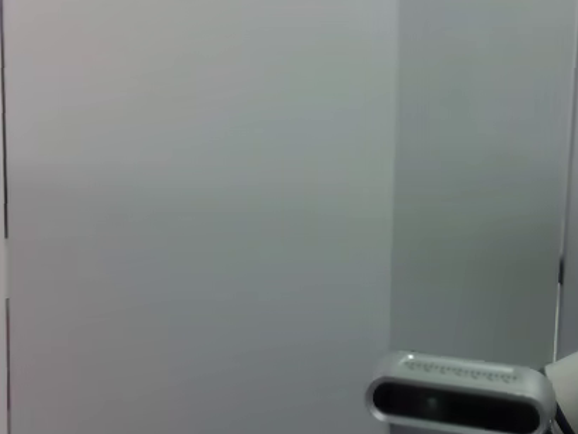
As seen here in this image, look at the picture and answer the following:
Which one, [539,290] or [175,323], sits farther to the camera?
[539,290]

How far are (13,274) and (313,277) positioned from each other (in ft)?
0.966

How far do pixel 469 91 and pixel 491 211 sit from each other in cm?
18.9

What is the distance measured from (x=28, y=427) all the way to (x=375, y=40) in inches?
20.44

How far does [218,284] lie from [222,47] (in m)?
0.237

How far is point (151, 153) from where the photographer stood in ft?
2.831

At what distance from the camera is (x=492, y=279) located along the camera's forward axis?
131.7 centimetres

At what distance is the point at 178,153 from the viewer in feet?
2.833

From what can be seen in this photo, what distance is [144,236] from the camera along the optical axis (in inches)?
34.28

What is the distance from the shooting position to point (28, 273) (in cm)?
87.0

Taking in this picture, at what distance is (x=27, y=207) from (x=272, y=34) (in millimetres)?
293

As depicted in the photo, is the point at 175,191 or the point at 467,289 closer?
the point at 175,191

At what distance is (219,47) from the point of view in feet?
2.802

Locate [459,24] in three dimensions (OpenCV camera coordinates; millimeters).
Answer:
(262, -295, 1314)

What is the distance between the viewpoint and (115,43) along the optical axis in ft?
2.797

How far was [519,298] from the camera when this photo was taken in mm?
1312

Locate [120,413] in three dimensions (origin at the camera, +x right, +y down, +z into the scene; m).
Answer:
(-0.170, 0.200, 0.886)

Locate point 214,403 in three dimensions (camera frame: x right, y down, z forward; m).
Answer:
(-0.076, 0.191, 0.886)

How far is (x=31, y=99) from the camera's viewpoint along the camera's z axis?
0.855 metres

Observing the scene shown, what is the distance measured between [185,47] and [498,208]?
2.136 ft
